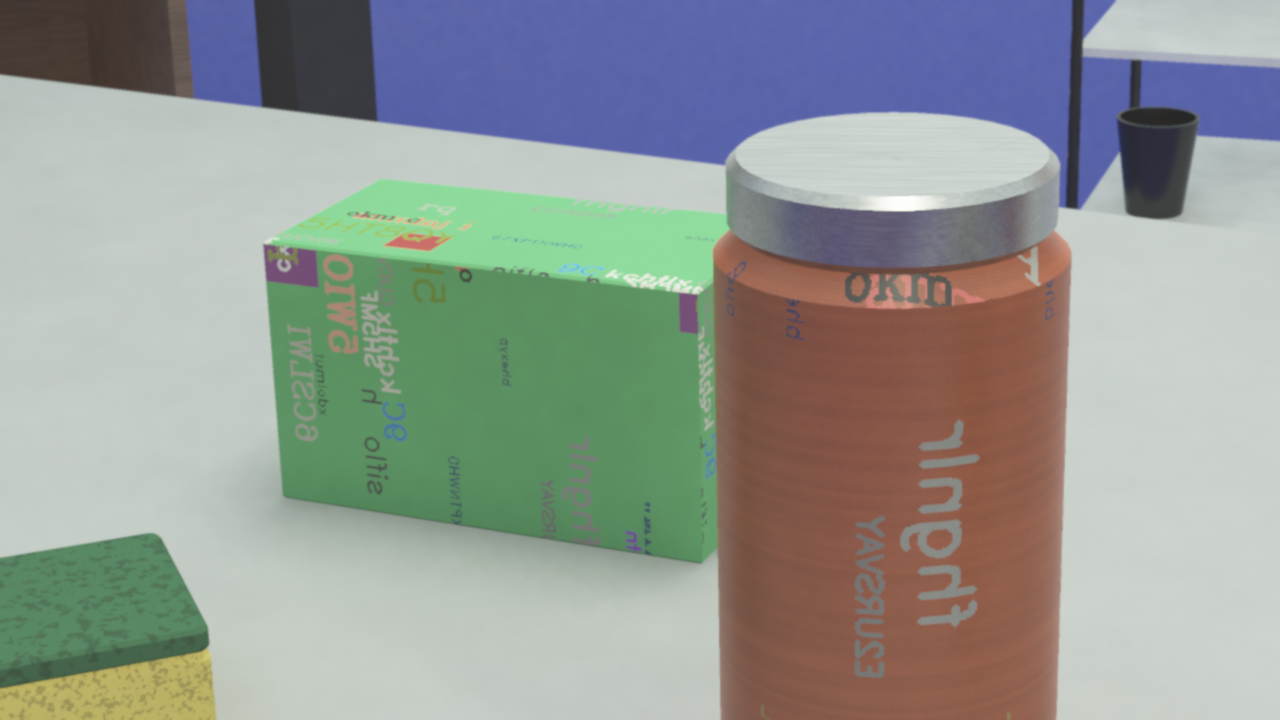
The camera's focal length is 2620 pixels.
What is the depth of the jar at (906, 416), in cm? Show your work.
Actual size ~ 6.8 cm
Endpoints: (715, 416), (1065, 416)
Apparent size = 1065 - 715 = 350 px
Distance = focal length * actual size / apparent size = 2620 * 6.8 / 350 = 50.9 cm
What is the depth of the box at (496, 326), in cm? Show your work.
Actual size ~ 9.9 cm
Endpoints: (476, 527), (511, 192)
Apparent size = sqrt((511 - 476)**2 + (527 - 192)**2) = 337 px
Distance = focal length * actual size / apparent size = 2620 * 9.9 / 337 = 77.0 cm
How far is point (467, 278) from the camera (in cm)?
69.6
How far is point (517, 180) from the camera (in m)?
1.046
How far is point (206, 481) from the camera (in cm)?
75.9
